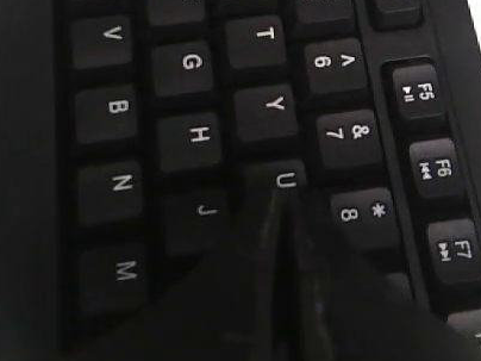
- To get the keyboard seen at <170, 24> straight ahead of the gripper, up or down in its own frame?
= up
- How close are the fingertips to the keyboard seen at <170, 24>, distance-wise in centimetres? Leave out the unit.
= 7
